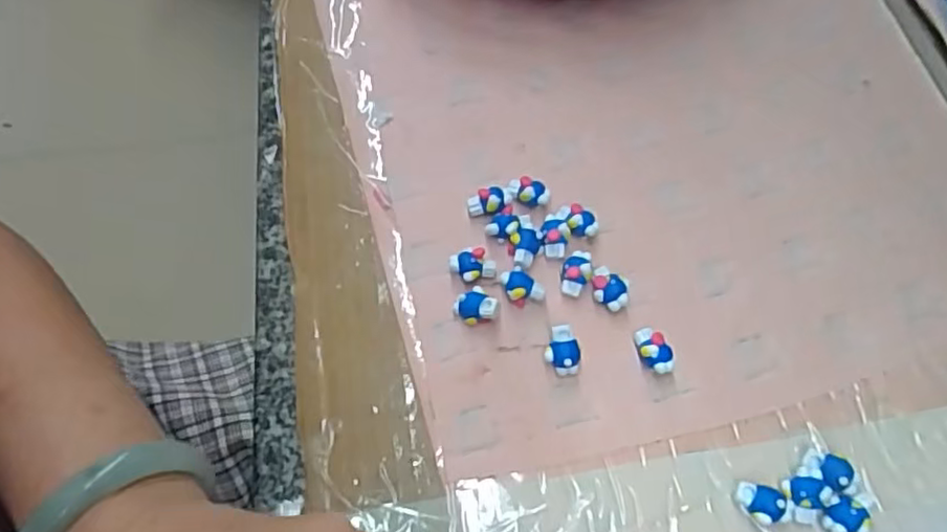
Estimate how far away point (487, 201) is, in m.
0.332
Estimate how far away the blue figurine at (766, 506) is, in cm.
27.5
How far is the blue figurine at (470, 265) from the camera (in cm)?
32.1
